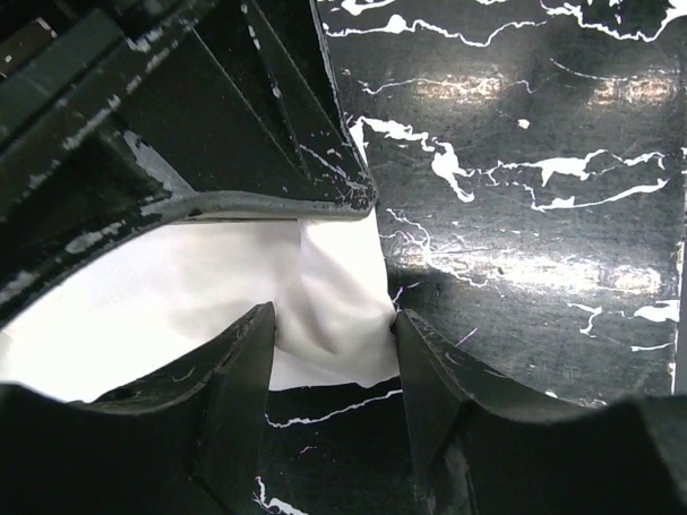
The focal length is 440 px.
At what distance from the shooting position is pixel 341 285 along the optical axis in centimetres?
14.2

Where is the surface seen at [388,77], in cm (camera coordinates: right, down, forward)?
(1.7, -6.6, 16.3)

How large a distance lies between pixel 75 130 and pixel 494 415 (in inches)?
2.62

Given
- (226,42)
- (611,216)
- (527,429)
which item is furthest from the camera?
(611,216)

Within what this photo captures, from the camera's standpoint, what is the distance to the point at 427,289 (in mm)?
155

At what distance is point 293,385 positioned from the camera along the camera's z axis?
158mm

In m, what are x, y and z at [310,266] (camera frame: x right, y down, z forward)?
(-0.011, 0.003, 0.142)

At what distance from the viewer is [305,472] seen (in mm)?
156

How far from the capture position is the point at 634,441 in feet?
0.12

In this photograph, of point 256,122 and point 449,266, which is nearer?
point 256,122

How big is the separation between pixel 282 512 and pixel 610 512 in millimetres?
142

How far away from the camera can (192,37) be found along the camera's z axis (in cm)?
8.4

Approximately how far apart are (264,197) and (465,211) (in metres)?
0.08

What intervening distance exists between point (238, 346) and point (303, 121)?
59 mm

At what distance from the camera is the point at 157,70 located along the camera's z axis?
7.5 centimetres

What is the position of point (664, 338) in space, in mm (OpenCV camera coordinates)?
(104, 26, 142)

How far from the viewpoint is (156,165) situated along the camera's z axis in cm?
6.9

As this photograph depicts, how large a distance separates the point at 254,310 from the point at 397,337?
48mm

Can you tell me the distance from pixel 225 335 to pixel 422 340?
0.167 ft

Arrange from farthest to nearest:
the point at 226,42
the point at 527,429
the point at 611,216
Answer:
1. the point at 611,216
2. the point at 226,42
3. the point at 527,429

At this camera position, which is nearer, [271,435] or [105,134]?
[105,134]

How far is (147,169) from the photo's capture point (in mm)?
68

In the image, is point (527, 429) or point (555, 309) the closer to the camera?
point (527, 429)
